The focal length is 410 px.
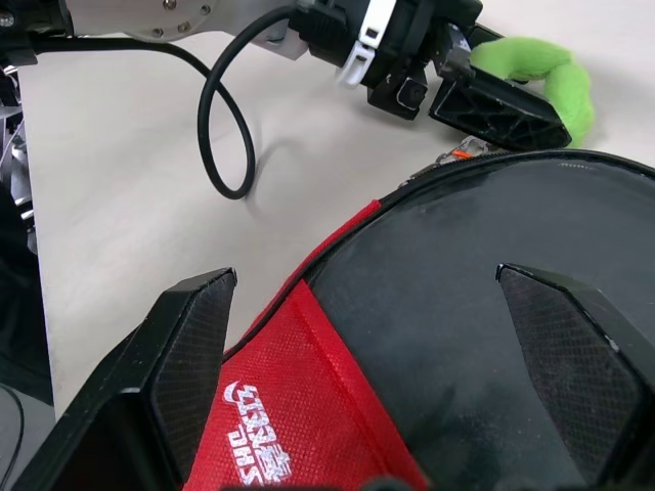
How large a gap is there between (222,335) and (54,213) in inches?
9.53

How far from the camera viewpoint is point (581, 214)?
18.6 centimetres

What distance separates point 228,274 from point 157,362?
0.130 feet

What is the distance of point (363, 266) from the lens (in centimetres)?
18.4

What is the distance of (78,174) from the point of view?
0.975 feet

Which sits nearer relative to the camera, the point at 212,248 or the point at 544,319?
the point at 544,319

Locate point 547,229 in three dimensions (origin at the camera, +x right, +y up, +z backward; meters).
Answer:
(0.104, 0.007, -0.184)

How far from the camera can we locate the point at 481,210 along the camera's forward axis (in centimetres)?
19.4

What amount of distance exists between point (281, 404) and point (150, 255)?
5.30 inches

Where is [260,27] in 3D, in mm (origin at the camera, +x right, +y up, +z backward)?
(-29, 105, -192)

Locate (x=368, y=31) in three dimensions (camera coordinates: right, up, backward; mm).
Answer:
(23, 106, -197)

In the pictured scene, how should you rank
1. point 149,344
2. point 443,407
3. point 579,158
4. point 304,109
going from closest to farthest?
point 149,344 < point 443,407 < point 579,158 < point 304,109

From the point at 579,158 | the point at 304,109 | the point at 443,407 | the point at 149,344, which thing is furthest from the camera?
the point at 304,109

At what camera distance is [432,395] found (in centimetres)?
14.9

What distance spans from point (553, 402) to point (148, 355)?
0.255ft

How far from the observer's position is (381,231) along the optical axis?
194mm

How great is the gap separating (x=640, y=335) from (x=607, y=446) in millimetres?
19

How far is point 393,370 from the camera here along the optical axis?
156 mm

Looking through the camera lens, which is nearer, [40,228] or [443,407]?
[443,407]

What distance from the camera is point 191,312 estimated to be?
0.248 feet

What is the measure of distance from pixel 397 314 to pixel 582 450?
0.326 feet

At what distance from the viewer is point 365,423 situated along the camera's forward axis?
0.134m

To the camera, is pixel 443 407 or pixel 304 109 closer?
pixel 443 407
